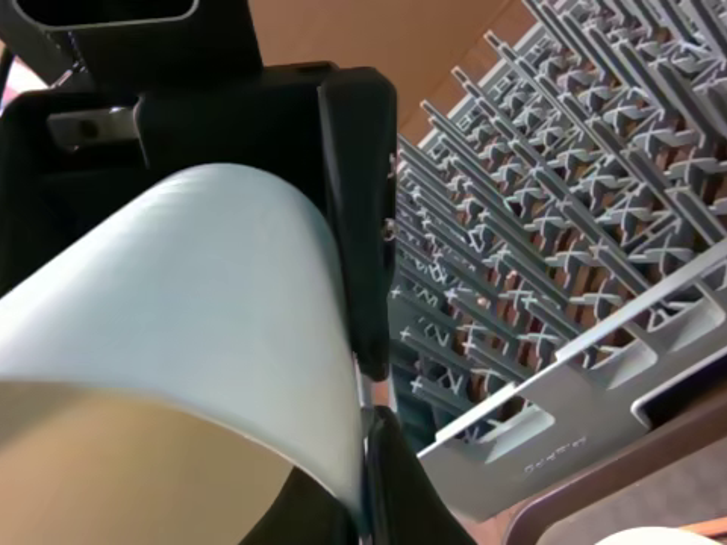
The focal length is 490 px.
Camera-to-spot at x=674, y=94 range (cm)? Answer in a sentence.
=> The range from the camera to the spot at x=674, y=94 is 35.6 cm.
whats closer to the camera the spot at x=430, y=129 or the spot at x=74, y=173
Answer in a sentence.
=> Of the two, the spot at x=430, y=129 and the spot at x=74, y=173, the one nearest the camera is the spot at x=74, y=173.
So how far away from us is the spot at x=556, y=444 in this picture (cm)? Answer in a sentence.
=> From the viewpoint of this photo, the spot at x=556, y=444 is 32.1 cm away.
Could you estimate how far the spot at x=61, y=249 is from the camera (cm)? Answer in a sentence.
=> The spot at x=61, y=249 lies at roughly 13.9 cm from the camera.
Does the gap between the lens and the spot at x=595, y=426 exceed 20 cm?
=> Yes
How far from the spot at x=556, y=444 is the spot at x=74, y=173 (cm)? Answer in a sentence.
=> The spot at x=556, y=444 lies at a distance from the spot at x=74, y=173 of about 31.0 cm.
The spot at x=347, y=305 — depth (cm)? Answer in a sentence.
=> The camera sees the spot at x=347, y=305 at a depth of 10.1 cm.
